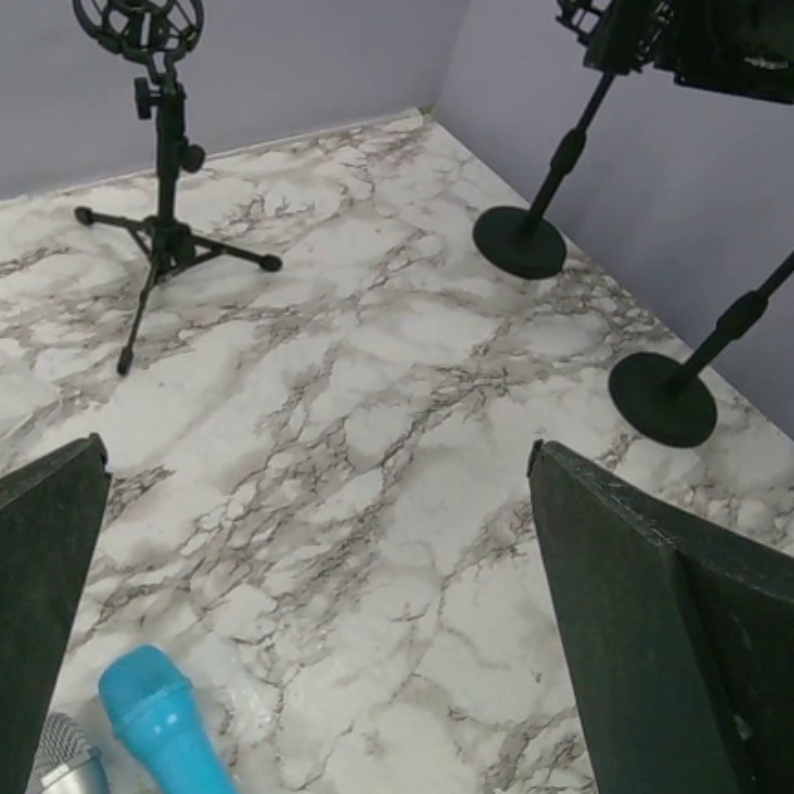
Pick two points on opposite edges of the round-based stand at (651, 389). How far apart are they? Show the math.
Actual size: about 10.6 cm
Endpoints: (621, 363), (705, 438)
Size in pixels = sqrt((705 - 621)^2 + (438 - 363)^2) = 113 px
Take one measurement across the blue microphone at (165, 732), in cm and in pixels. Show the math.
Actual size: about 4.0 cm
Endpoints: (129, 749), (199, 718)
Size in pixels = sqrt((199 - 129)^2 + (749 - 718)^2) = 77 px
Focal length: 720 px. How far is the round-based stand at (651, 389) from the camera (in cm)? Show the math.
Depth = focal length * actual size / size in pixels = 720 * 10.6 / 113 = 67.5 cm
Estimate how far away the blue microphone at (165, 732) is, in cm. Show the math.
Depth = focal length * actual size / size in pixels = 720 * 4.0 / 77 = 37.4 cm
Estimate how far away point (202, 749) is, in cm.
39.6
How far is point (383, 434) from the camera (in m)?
0.607
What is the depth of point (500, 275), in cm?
77.9
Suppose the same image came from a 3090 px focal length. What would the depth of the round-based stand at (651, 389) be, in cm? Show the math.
Depth = focal length * actual size / size in pixels = 3090 * 10.6 / 113 = 289.9 cm
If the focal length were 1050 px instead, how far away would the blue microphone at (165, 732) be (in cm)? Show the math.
Depth = focal length * actual size / size in pixels = 1050 * 4.0 / 77 = 54.5 cm
